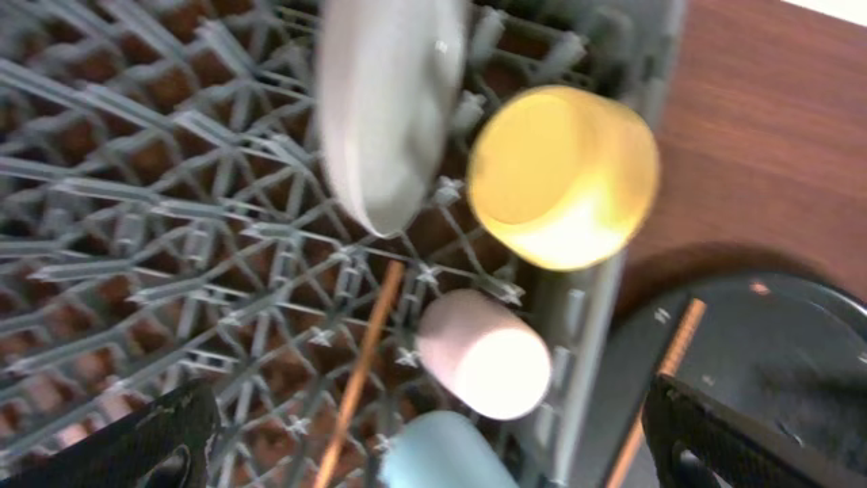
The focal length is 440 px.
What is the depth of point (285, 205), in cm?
33.9
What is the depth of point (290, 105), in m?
0.33
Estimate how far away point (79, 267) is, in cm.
27.2
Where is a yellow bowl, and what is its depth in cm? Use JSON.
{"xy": [564, 157], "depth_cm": 24.5}
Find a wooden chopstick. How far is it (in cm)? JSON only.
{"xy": [396, 269], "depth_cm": 33.2}
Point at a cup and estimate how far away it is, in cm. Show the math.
Pixel: (482, 351)
Endpoints: (453, 392), (514, 316)
Span in the image = √((514 − 453)² + (392 − 316)²) = 97 px
Actual span ≈ 5.8 cm
Depth = focal length × actual span ÷ span in the image = 440 × 5.8 ÷ 97 = 26.3 cm
